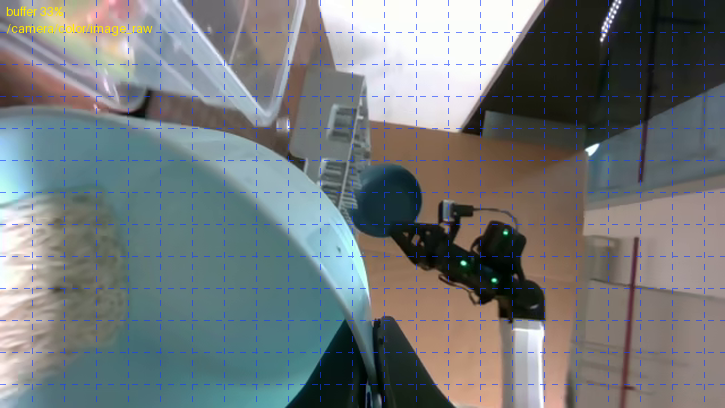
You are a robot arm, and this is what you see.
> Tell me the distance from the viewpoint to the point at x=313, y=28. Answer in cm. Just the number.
63
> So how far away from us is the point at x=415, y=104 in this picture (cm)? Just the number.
100
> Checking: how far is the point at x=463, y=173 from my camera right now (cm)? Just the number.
113
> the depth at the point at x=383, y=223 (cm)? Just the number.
93
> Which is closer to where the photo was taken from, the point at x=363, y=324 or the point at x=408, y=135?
point at x=363, y=324
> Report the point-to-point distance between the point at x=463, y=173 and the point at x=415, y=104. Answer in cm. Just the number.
28
